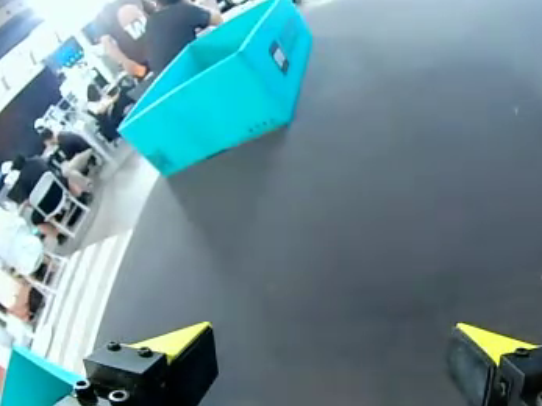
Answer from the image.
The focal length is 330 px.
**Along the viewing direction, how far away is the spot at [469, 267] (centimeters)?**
Roughly 21.6 cm from the viewpoint.

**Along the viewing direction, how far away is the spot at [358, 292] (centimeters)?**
Roughly 26.2 cm from the viewpoint.

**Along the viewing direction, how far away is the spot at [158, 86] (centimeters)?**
Roughly 67.3 cm from the viewpoint.

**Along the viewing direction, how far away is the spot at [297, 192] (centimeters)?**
Roughly 38.7 cm from the viewpoint.

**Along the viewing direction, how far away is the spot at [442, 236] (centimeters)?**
Roughly 24.6 cm from the viewpoint.

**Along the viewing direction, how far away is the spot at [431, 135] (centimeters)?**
Roughly 32.1 cm from the viewpoint.

